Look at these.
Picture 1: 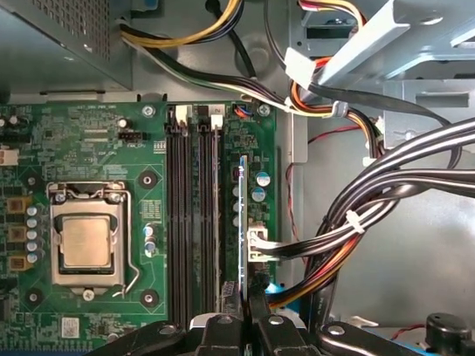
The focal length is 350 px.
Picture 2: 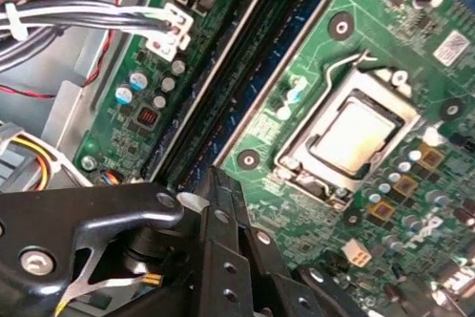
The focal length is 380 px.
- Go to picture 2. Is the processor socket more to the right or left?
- right
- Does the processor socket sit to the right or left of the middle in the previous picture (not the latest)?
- left
